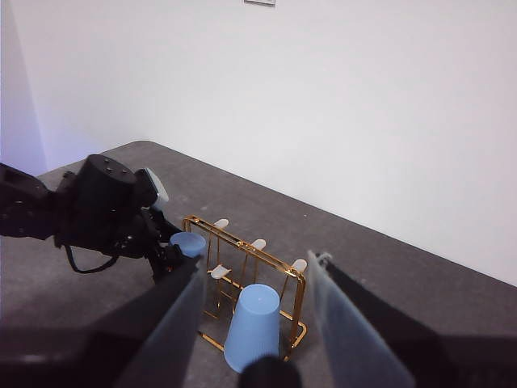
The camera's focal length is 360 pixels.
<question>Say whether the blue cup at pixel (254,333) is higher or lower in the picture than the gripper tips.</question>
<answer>lower</answer>
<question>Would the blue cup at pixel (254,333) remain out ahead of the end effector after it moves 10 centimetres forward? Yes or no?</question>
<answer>yes</answer>
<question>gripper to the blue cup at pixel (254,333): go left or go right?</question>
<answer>left</answer>
